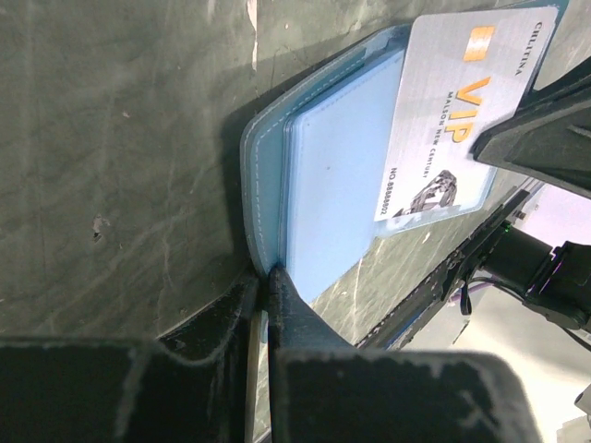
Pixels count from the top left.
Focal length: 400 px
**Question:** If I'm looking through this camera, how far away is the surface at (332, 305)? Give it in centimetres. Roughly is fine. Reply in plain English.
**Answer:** Seen from the camera, the surface at (332, 305) lies at a depth of 23 cm.

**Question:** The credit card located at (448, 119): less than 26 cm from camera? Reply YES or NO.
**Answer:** YES

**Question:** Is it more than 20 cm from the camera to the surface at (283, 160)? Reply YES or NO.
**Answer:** NO

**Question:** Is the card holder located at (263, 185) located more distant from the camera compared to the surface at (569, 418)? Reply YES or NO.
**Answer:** NO

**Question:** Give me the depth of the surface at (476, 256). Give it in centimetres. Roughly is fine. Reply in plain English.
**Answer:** Seen from the camera, the surface at (476, 256) lies at a depth of 46 cm.

